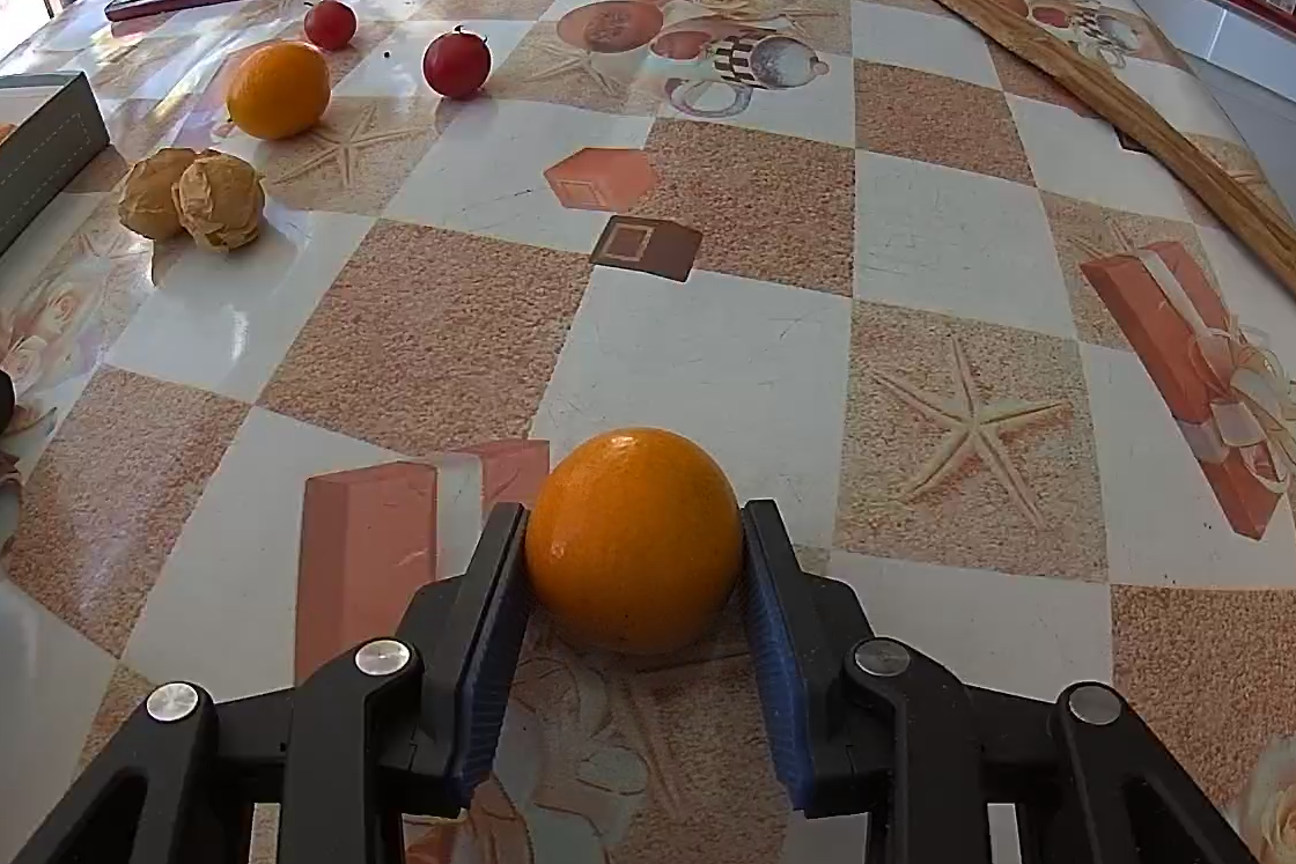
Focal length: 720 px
[request] In this image, which is closer: the orange at pixel (631,532) or the long wooden stick at pixel (1242,209)?
[reply] the orange
[request] Give the 3D distance separating the orange at pixel (631,532) and the long wooden stick at pixel (1242,209).
[reply] 23.1 centimeters
[request] I need the width of the orange at pixel (631,532).
[reply] 3.2 centimeters
